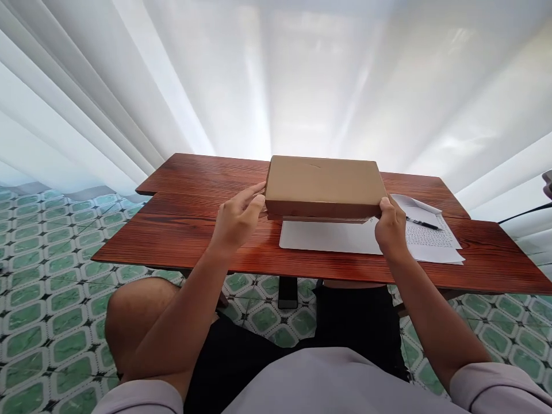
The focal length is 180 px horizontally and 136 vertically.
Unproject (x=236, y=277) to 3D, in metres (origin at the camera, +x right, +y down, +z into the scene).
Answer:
(-0.174, 0.415, 0.839)

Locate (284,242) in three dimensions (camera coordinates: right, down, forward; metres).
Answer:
(0.019, 0.107, 0.407)

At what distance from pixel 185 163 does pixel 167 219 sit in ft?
0.903

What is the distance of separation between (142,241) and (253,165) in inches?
14.07

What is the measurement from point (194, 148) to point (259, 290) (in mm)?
807

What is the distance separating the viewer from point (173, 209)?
1.581 feet

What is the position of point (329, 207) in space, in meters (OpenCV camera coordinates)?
(0.093, 0.001, 0.306)

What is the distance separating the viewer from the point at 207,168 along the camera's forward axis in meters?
0.581

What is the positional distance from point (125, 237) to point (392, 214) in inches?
21.54

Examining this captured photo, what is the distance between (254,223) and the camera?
247 mm

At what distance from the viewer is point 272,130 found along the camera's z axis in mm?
571

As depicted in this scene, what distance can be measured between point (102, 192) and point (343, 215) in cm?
144.6

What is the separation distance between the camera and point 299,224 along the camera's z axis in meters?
0.408

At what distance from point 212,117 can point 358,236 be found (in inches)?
24.61

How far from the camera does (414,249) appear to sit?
40.7 cm

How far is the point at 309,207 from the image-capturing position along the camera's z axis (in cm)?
31.4

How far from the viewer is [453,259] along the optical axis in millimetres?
380

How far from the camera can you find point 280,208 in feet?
1.061
